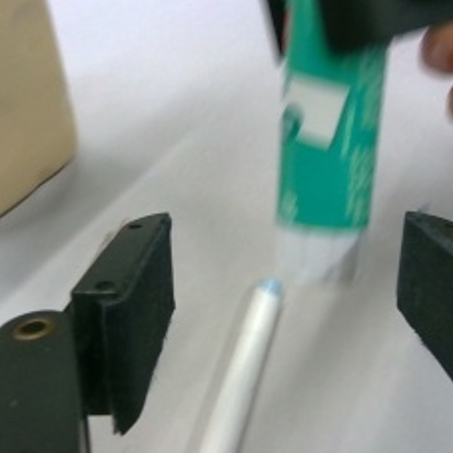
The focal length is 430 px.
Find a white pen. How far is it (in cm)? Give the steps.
Location: (232, 408)
Endpoints: (229, 363), (259, 372)
Size in pixels = sqrt((259 - 229)^2 + (372 - 363)^2) = 31 px
True size: about 1.3 cm
Distance from the camera = focal length * true size / size in pixels = 430 * 1.3 / 31 = 18.0 cm
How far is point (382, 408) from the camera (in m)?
0.18
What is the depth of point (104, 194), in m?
0.23
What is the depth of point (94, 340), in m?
0.07
